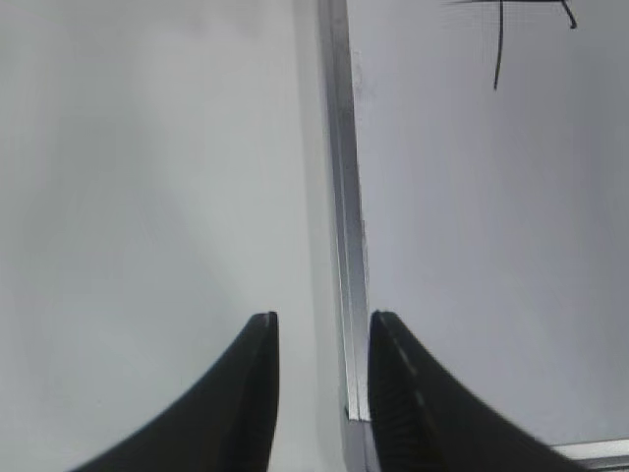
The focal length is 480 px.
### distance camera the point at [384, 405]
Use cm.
Around 9.8 cm

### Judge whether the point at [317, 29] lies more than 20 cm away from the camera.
Yep

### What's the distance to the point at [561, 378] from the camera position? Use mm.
Around 353 mm

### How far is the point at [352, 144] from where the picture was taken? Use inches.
Around 13.5 in

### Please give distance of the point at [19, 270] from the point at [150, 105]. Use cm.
Around 14.9 cm

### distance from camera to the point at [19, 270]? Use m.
Around 0.345 m

